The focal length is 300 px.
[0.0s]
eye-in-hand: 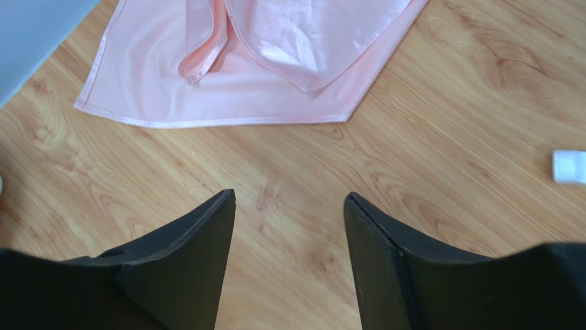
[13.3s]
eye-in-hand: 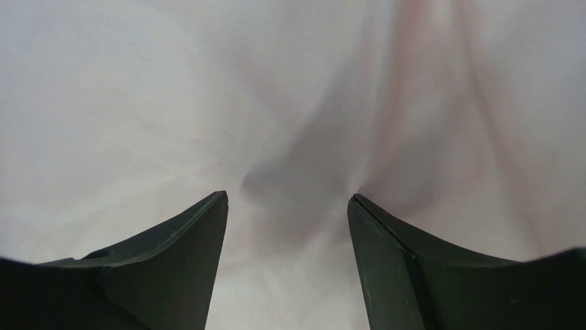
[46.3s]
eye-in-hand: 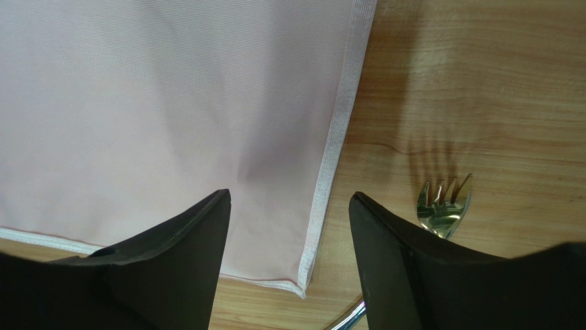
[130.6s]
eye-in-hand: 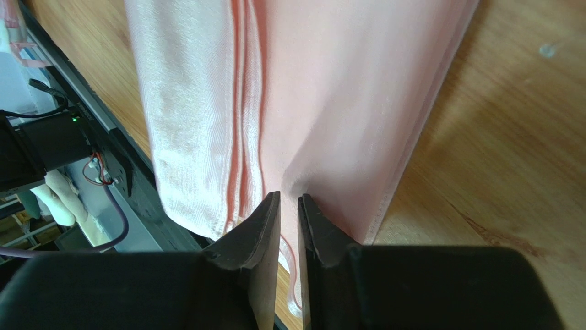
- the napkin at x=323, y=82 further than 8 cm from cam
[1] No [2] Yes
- [2] Yes
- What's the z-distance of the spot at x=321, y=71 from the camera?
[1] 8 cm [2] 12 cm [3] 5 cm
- [2] 12 cm
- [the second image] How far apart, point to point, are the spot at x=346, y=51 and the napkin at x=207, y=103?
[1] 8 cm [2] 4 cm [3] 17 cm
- [1] 8 cm
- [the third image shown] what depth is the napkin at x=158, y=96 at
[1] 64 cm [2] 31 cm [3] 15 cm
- [3] 15 cm
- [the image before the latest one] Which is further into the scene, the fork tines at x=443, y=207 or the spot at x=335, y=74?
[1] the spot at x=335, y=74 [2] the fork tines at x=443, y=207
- [2] the fork tines at x=443, y=207
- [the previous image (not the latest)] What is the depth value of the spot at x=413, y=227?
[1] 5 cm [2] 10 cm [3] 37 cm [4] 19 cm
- [2] 10 cm
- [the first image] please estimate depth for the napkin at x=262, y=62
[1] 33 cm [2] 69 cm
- [1] 33 cm
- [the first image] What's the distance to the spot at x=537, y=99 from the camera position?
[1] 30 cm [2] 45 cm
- [1] 30 cm
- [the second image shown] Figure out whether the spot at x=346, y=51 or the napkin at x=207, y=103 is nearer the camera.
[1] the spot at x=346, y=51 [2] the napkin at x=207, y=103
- [1] the spot at x=346, y=51
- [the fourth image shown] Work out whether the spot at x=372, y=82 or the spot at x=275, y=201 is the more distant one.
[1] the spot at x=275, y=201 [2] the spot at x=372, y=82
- [1] the spot at x=275, y=201
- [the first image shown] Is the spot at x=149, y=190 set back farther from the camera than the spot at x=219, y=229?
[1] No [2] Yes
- [2] Yes
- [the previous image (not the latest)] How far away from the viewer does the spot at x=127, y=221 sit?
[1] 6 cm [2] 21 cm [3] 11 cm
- [2] 21 cm
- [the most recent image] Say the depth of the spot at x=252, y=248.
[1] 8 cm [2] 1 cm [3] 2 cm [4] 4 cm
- [1] 8 cm
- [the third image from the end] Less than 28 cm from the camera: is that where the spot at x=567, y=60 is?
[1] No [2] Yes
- [2] Yes
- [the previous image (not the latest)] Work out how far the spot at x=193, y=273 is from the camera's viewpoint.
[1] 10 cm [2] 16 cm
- [1] 10 cm
